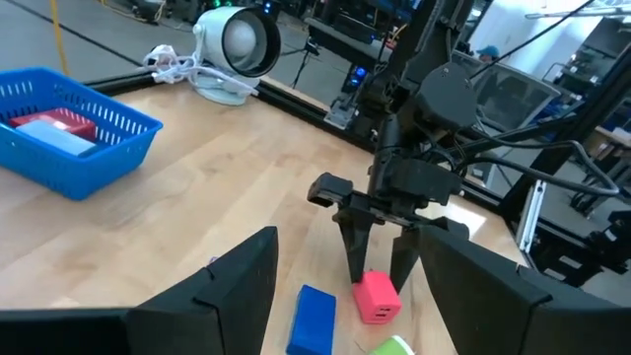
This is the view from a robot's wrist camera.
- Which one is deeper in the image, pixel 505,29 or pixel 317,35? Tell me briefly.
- Pixel 505,29.
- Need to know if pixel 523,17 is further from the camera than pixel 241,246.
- Yes.
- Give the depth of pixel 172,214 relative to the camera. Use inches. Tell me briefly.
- It's roughly 13.0 inches from the lens.
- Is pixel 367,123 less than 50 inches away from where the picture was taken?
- Yes.
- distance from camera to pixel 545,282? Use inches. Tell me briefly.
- It's about 2.6 inches away.
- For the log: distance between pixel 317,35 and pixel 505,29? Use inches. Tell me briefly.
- Roughly 110.9 inches.
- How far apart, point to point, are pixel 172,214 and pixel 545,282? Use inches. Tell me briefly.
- Around 13.0 inches, point to point.
